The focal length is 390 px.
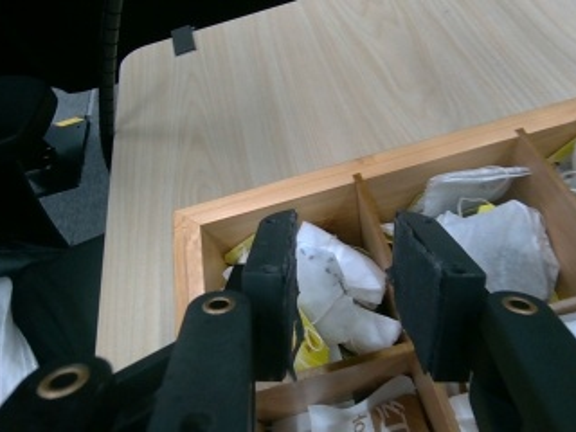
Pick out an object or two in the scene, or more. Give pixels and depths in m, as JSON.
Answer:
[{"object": "white tea bag", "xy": [339, 290], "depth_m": 0.134}]

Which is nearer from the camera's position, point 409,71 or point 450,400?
point 450,400

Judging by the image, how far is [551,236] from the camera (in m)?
0.146

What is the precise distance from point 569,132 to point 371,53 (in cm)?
19.8

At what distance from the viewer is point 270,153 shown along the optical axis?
28.1 cm

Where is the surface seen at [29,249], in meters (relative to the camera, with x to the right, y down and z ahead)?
(-0.232, 0.030, 0.364)

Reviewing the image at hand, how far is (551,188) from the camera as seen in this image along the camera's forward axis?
0.142 m

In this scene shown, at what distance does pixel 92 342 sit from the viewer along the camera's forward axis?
28.3 cm

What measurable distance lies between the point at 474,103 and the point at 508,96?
24mm

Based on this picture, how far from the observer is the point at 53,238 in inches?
16.35

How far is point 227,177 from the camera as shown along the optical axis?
0.909 feet

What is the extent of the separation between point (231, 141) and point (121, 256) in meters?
0.112

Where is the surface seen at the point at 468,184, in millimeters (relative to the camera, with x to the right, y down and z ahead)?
(72, -13, 151)

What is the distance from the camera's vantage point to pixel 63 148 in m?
1.309

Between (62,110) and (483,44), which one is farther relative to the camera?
(62,110)

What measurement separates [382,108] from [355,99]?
0.023 meters

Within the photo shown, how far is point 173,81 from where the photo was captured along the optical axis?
0.353 metres

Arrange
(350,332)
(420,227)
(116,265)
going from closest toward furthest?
(420,227), (350,332), (116,265)
